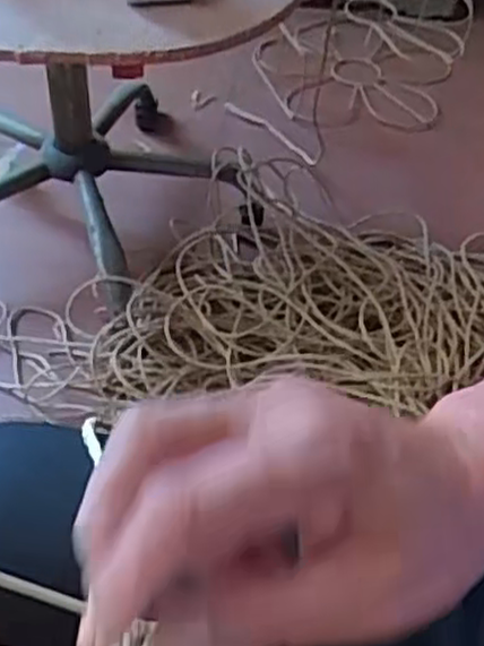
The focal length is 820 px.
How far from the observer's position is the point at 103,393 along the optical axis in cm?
94.2

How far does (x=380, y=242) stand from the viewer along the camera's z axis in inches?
44.52

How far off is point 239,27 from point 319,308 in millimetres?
390

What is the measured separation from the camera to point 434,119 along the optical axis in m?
1.382

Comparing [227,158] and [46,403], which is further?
[227,158]

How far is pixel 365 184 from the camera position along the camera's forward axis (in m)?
1.288

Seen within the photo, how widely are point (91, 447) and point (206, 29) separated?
1.555 ft

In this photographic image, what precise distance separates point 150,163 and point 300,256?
0.749 feet

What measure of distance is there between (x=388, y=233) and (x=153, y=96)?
1.373 feet

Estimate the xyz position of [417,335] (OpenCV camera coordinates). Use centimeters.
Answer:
(20.5, 1.6, 97.2)

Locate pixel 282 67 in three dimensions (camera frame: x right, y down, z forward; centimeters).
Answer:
(6.4, -41.6, 137.4)

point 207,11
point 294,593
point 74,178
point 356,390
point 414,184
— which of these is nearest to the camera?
point 294,593

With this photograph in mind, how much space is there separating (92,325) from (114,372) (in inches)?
4.84

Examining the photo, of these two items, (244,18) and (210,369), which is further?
(210,369)

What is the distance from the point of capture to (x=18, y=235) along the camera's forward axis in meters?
1.074

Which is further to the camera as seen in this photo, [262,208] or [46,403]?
[262,208]

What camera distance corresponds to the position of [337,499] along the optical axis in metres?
0.239

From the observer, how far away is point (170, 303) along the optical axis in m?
0.967

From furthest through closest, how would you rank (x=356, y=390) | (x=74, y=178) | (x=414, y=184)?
(x=414, y=184)
(x=74, y=178)
(x=356, y=390)

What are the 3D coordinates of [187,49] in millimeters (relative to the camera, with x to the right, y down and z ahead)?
(-47, -228, 699)

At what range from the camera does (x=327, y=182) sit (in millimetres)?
1242

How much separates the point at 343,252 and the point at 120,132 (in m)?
0.393

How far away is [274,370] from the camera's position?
0.917m
